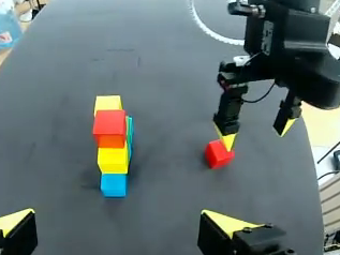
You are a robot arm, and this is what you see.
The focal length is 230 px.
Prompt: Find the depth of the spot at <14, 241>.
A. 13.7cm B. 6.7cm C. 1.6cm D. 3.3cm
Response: B

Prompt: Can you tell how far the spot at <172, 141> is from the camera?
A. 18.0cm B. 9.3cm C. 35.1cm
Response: C

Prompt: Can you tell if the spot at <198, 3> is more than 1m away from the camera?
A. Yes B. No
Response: B

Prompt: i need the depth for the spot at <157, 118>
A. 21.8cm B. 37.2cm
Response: B

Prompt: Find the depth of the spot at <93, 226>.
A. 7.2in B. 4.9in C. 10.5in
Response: C

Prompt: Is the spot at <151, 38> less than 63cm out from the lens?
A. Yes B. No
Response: A

